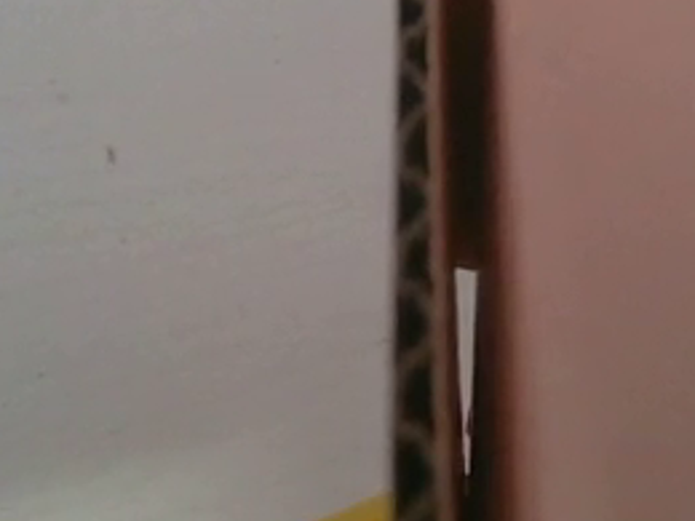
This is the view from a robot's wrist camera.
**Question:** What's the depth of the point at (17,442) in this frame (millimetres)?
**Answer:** 142 millimetres.

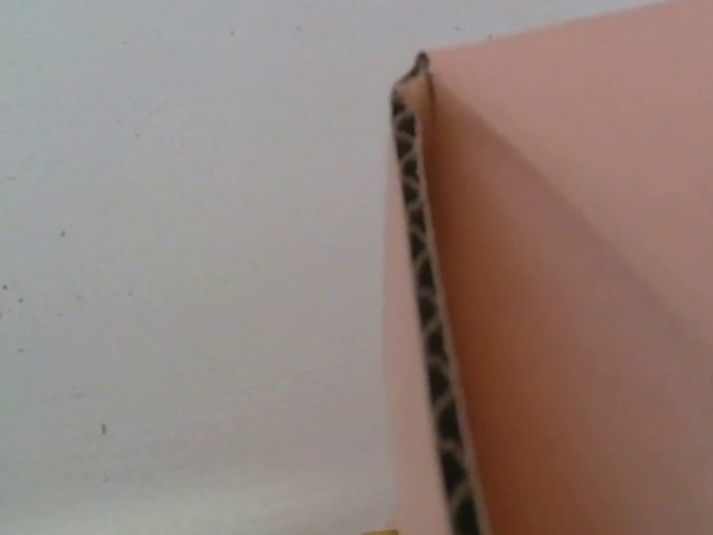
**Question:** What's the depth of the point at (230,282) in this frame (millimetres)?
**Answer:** 192 millimetres.

